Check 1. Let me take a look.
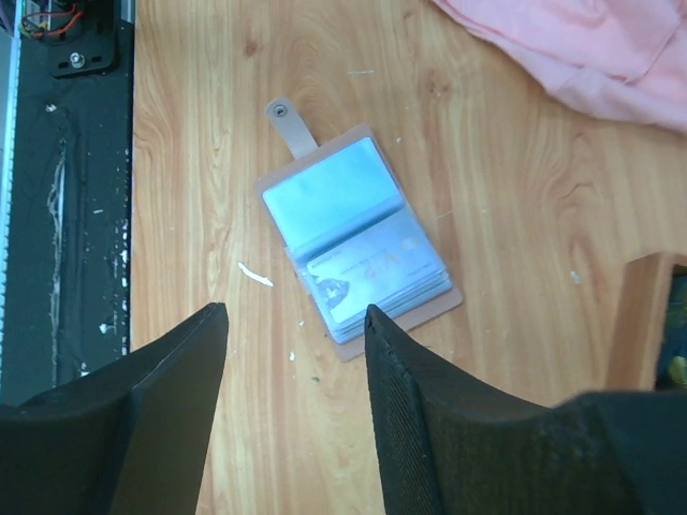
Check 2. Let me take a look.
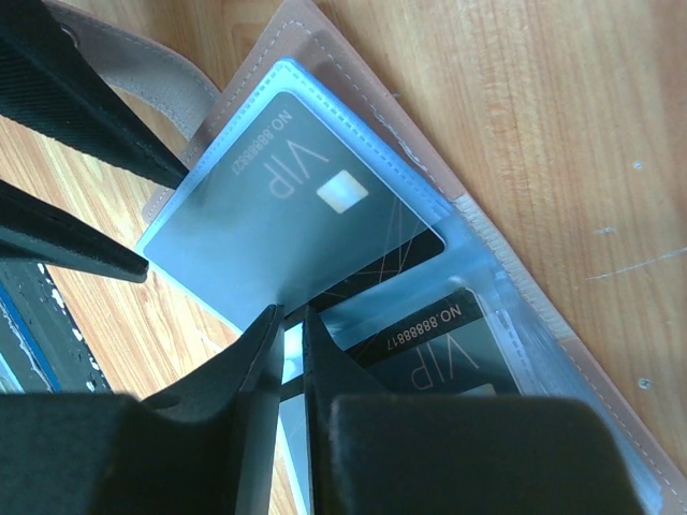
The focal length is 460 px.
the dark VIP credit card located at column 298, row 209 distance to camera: 12 cm
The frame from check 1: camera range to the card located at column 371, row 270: 35 cm
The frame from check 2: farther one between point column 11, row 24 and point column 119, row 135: Point column 119, row 135
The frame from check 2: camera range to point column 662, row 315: 10 cm
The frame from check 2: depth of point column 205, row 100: 13 cm
